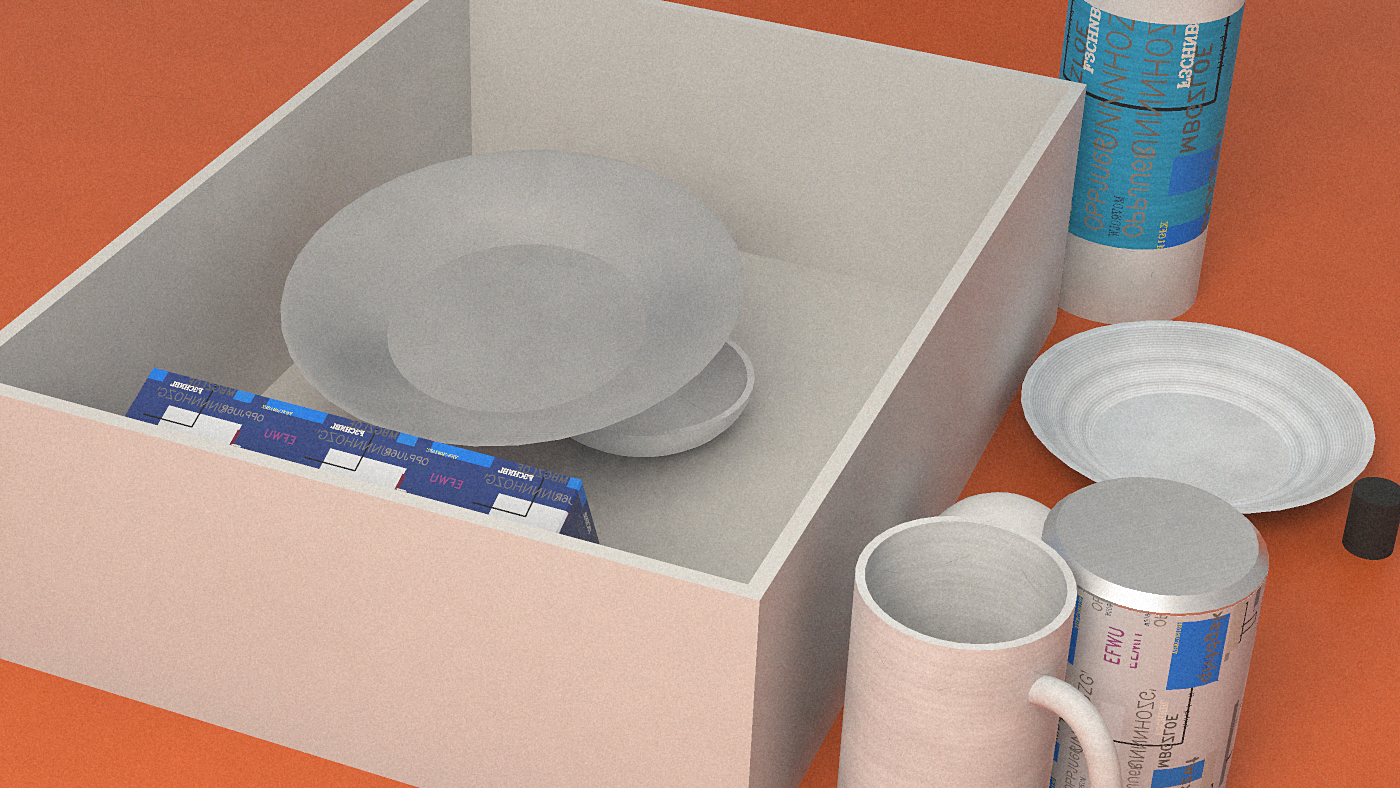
From the camera's point of view, which is nearer: the can seen at (1158, 626) or the cap seen at (1372, 518)?
Answer:
The can.
How much farther off is the surface at (877, 80) than the surface at (622, 560)? A rough figure will do.
Answer:
Roughly 330 mm.
Taking depth into account, what's the distance between the cap seen at (1372, 518) and the plate seen at (512, 297)? A rough figure will do.
Answer:
Roughly 354 mm.
Which of the surface at (454, 66) and the plate seen at (512, 297) is the camera farther from?
Answer:
The surface at (454, 66).
In this picture, how far from the camera is the surface at (305, 112)? A rough figure will do.
Answer:
Roughly 1046 mm.
